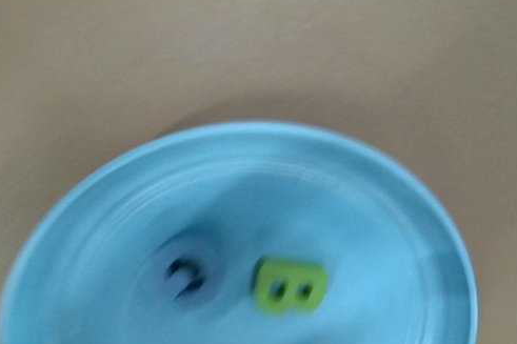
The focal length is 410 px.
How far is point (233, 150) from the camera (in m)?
0.15
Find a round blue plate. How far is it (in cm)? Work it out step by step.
Pixel: (386, 193)
Endpoints: (0, 299), (476, 299)
Size in the image = 476 - 0 = 476 px
Real size ≈ 18.8 cm
Distance from the camera = focal length · real size / size in the image = 410 · 18.8 / 476 = 16.2 cm
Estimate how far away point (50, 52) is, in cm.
14.8
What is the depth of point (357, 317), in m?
0.20
